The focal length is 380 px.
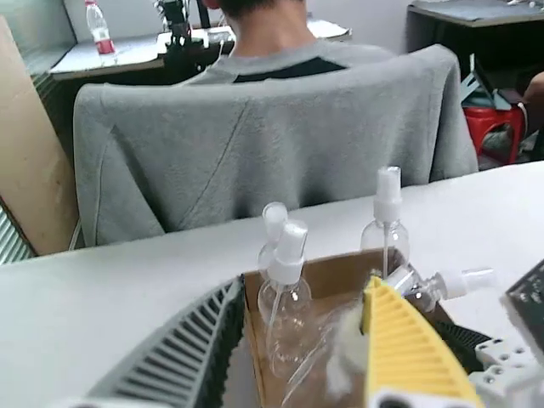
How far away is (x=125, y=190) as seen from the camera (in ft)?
1.719

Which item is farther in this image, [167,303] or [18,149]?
[18,149]

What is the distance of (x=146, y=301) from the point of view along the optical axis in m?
0.406

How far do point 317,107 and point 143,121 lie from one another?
8.70 inches

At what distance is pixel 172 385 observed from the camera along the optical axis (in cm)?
8.3

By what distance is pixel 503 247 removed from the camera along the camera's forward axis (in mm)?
412

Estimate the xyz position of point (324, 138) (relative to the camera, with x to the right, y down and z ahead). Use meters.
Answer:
(0.071, -0.092, 0.524)

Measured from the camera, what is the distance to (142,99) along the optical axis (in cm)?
46.7

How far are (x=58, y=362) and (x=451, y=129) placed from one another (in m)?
0.572

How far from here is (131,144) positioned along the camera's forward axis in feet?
1.620

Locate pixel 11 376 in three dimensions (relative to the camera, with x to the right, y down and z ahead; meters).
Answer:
(-0.241, 0.157, 0.351)

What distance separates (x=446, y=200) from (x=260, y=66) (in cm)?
29.0

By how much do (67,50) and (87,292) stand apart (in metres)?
1.656

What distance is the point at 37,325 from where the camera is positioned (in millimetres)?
397

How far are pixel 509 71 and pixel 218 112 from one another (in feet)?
7.304

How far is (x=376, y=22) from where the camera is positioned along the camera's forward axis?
228.7cm

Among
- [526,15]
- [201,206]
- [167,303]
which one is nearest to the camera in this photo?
[167,303]

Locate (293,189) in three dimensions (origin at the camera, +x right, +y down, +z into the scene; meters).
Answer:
(0.030, -0.023, 0.550)

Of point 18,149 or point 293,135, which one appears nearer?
point 293,135

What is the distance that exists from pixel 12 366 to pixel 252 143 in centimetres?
35.3

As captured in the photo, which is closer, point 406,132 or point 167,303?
point 167,303

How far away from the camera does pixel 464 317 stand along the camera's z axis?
34.6cm

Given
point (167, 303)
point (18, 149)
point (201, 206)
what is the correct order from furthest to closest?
1. point (18, 149)
2. point (201, 206)
3. point (167, 303)
